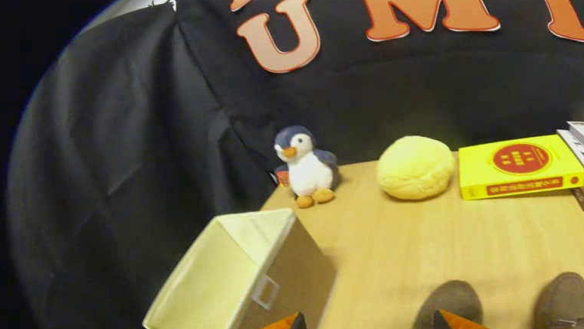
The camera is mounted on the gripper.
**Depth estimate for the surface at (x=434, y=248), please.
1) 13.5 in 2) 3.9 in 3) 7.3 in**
1

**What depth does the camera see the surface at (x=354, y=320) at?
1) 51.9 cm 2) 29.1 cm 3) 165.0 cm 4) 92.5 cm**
2

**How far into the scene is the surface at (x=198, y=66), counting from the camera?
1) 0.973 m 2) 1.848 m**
1

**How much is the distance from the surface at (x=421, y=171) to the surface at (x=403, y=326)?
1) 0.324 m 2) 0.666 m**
1

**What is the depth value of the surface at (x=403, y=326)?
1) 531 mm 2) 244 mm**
2

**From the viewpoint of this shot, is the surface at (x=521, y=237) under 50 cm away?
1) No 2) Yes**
2

